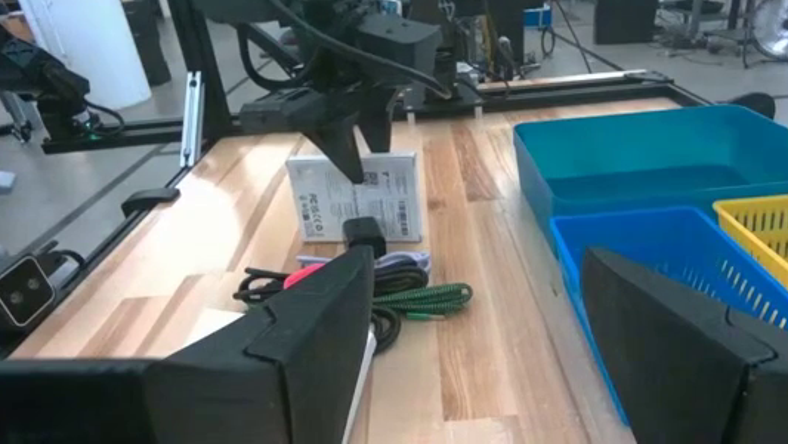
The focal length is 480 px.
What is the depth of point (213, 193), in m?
0.59
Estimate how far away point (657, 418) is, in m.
0.08
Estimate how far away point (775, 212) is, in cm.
35.7
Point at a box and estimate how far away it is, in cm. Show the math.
Position in the image: (331, 200)
Edge pixels: (294, 200), (416, 197)
Size in pixels = √((416 − 294)² + (200 − 197)²) = 122 px
Real size ≈ 11.5 cm
Depth = focal length × real size / size in pixels = 480 × 11.5 / 122 = 45.2 cm
